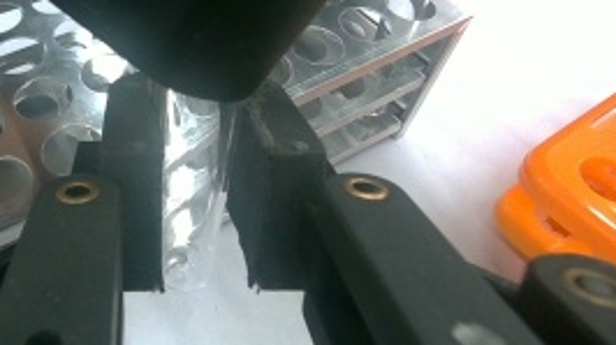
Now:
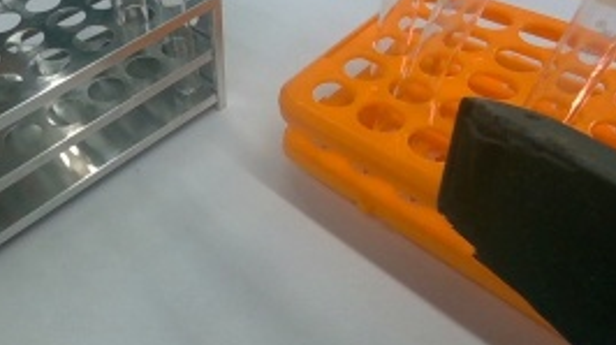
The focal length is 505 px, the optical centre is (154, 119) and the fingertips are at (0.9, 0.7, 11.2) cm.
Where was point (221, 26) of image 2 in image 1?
[449, 55]
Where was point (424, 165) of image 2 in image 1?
out of view
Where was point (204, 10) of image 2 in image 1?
[445, 34]
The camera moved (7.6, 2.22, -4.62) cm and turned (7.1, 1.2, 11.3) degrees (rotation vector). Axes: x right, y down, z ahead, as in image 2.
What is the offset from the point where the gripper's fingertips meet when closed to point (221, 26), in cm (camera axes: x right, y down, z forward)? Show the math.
Match in image 1: (449, 55)
Lens distortion: small
Corrected for the turn = (449, 55) rotated by (-7.1, -1.2, -11.3) degrees = (419, 64)
Shift in x = 419 − 221 = 198 px
Pixels from centre = 419 − 154 = 265 px
Depth = (focal length × move right − pixels from centre × move ahead) / shift = (505 × 7.6 − 265 × (-4.62)) / 198 = (3838 − (-1224.3)) / 198 = 5062.3 / 198 = 25.6 cm
Right of the camera = (x − centre x) × depth / focal length = (221 − 154) × 25.6 / 505 = 3.4 cm
Down from the camera = (y − centre y) × depth / focal length = (26 − 119) × 25.6 / 505 = -4.7 cm
From the fingertips = (right, down, depth) − fingertips = (3.4, -4.7, 25.6) − (0.9, 0.7, 11.2) = (2.5, -5.4, 14.4) cm
Is that point where the fingertips would close? no
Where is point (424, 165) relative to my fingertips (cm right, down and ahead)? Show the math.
Match in image 1: out of view, so can't triangulate
Depth by eye ≈ 18.3 cm
Right of the camera = (x − centre x) × depth / focal length = (424 − 154) × 18.3 / 505 = 9.8 cm
Down from the camera = (y − centre y) × depth / focal length = (165 − 119) × 18.3 / 505 = 1.7 cm
From the fingertips = (right, down, depth) − fingertips = (9.8, 1.7, 18.3) − (0.9, 0.7, 11.2) = (8.9, 1.0, 7.1) cm
Is that point where the fingertips would close? no
